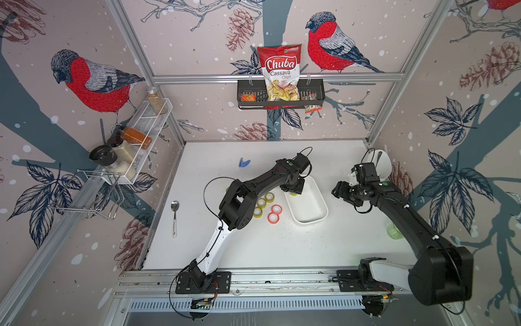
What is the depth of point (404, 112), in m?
0.977
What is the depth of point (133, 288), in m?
0.743
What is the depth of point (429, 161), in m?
0.827
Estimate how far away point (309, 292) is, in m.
0.727
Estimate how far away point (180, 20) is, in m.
0.787
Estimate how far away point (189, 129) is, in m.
1.208
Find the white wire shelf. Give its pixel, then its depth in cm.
(134, 153), 68.5 cm
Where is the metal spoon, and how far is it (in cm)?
(175, 204), 94.3 cm
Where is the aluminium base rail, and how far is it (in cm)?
(129, 281), 76.6 cm
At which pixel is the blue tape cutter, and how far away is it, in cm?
(242, 164), 109.5 cm
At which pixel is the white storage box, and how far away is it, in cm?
(310, 206), 94.1 cm
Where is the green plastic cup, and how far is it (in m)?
(393, 232), 0.828 m
